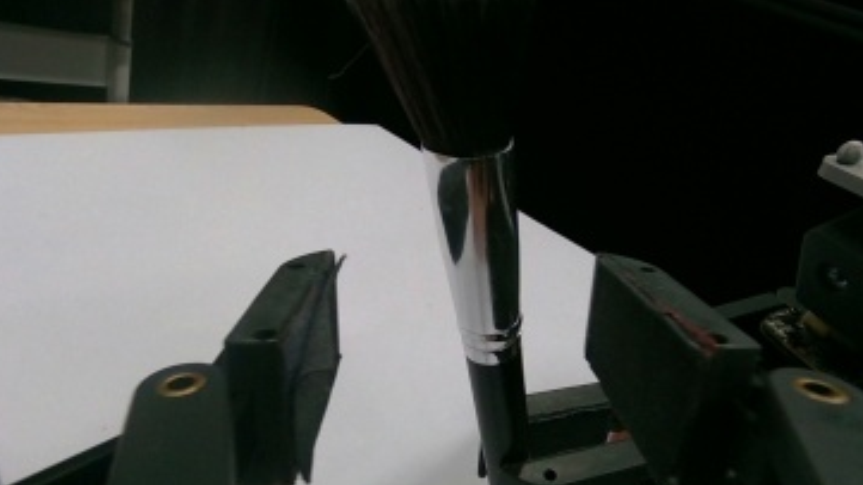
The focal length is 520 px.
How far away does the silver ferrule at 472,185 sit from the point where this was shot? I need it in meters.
approximately 0.082 m
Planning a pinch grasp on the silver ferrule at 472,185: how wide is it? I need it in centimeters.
approximately 1.3 cm
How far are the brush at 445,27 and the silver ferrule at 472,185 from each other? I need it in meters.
approximately 0.023 m
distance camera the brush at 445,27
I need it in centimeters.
approximately 6.9 cm
